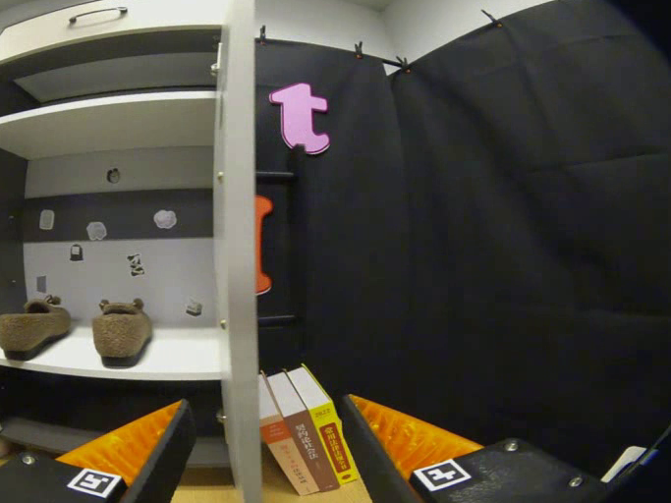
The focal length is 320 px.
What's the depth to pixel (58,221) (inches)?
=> 19.1
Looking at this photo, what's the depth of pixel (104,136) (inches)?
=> 17.5
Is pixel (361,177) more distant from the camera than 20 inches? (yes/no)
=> Yes.
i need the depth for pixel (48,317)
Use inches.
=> 13.5
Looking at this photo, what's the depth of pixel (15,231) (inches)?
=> 16.4
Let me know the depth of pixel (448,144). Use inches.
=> 38.3
